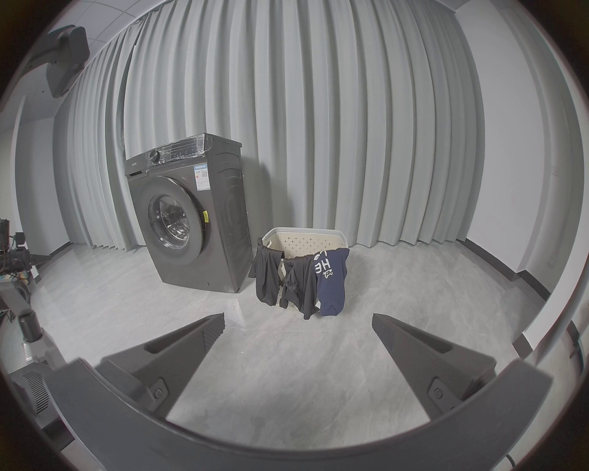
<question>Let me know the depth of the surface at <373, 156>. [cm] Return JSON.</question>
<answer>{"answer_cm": 103.6}</answer>
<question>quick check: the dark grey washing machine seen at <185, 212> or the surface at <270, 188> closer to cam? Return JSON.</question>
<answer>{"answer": "dark grey washing machine seen at <185, 212>"}</answer>
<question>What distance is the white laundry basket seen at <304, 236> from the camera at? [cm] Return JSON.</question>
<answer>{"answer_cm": 85.1}</answer>
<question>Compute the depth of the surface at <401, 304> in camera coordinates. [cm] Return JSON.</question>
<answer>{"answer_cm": 73.5}</answer>
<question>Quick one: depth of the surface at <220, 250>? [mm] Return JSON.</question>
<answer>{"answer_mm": 737}</answer>
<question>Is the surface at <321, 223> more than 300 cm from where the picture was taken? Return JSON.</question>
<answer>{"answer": false}</answer>
